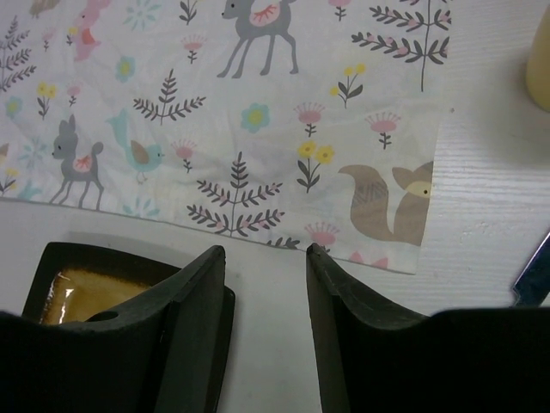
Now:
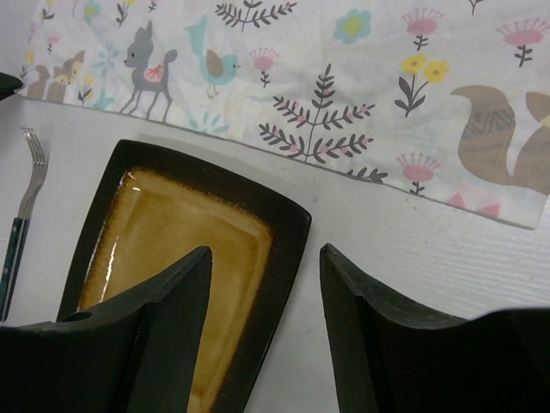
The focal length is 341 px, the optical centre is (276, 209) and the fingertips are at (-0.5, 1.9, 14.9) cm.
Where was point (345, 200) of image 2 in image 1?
[268, 267]
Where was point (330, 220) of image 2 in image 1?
[257, 288]
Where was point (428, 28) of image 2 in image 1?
[314, 118]
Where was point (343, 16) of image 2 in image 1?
[246, 109]
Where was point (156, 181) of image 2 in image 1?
[90, 278]
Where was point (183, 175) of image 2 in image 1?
[115, 270]
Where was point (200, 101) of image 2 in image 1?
[131, 187]
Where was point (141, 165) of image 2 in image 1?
[72, 264]
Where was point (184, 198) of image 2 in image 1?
[119, 290]
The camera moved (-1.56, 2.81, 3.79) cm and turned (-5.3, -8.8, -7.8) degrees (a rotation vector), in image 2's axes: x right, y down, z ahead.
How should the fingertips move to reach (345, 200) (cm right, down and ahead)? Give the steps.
Same point in image 1: (268, 267)
Lens distortion: small
With the camera's turn undone = (268, 267) rotated by (5.3, 8.8, 7.8) degrees = (315, 237)
Disparity in y = 237 - 200 = 37 px
Pixels from centre = 237 - 209 = 28 px
Depth = (focal length * move down - pixels from centre * move ahead) / disparity = (341 * 2.81 - 28 * 3.79) / 37 = (958.21 - 106.12) / 37 = 852.09 / 37 = 23.0 cm
Right of the camera = (x - centre x) * depth / focal length = (345 - 276) * 23.0 / 341 = 4.7 cm
Down from the camera = (y - centre y) * depth / focal length = (200 - 209) * 23.0 / 341 = -0.6 cm
From the fingertips = (right, down, depth) - fingertips = (4.7, -0.6, 23.0) - (-0.5, 1.9, 14.9) = (5.2, -2.5, 8.1) cm
If I closed now, would that point be between the fingertips? no
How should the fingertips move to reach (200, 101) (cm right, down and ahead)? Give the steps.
Same point in image 1: (131, 187)
Lens distortion: small
With the camera's turn undone = (131, 187) rotated by (5.3, 8.8, 7.8) degrees = (194, 142)
Disparity in y = 142 - 101 = 41 px
Pixels from centre = 142 - 209 = -67 px
Depth = (focal length * move down - pixels from centre * move ahead) / disparity = (341 * 2.81 - (-67) * 3.79) / 41 = (958.21 - (-253.93)) / 41 = 1212.14 / 41 = 29.6 cm
Right of the camera = (x - centre x) * depth / focal length = (200 - 276) * 29.6 / 341 = -6.6 cm
Down from the camera = (y - centre y) * depth / focal length = (101 - 209) * 29.6 / 341 = -9.4 cm
From the fingertips = (right, down, depth) - fingertips = (-6.6, -9.4, 29.6) - (-0.5, 1.9, 14.9) = (-6.1, -11.3, 14.7) cm
If I closed now, would that point be between the fingertips? no
